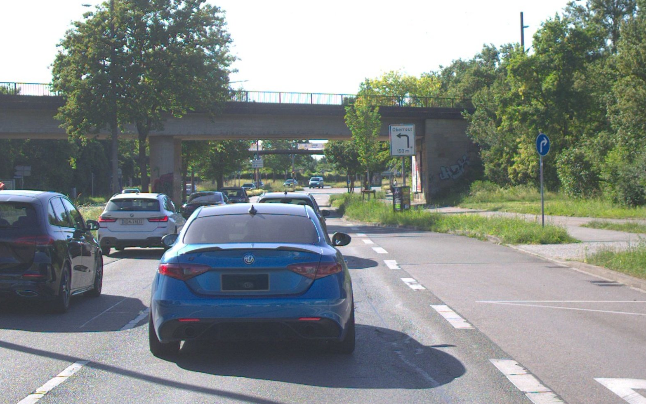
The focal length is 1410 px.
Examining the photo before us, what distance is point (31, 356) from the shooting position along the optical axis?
44.1 feet

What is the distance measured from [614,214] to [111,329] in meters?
35.7

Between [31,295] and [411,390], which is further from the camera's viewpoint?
[31,295]

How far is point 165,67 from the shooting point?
59.6m

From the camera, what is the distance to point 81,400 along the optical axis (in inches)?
414

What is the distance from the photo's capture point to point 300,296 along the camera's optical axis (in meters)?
11.9

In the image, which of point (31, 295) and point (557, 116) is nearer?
point (31, 295)

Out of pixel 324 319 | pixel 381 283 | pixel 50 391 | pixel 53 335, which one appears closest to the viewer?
pixel 50 391

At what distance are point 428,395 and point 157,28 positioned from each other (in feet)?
167

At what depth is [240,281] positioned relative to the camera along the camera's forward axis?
39.0 ft

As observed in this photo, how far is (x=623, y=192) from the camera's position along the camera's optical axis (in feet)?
172

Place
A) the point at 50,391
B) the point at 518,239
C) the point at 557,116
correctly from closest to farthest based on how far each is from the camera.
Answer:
the point at 50,391 → the point at 518,239 → the point at 557,116

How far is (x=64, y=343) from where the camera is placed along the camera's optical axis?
14.6 metres

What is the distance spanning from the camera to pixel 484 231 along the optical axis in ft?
146

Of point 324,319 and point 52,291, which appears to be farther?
point 52,291

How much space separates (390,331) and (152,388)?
16.9ft

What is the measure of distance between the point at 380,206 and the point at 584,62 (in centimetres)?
2169

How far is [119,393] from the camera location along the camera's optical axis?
11.0 m

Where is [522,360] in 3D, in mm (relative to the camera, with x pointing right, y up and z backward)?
(1845, -1461, -13089)

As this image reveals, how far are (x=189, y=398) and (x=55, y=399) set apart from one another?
3.42ft

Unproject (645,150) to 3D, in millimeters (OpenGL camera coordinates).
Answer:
(11636, 1842, -50977)

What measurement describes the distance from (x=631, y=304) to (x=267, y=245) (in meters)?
8.89

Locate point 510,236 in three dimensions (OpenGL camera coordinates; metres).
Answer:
(5.26, -0.97, -39.60)
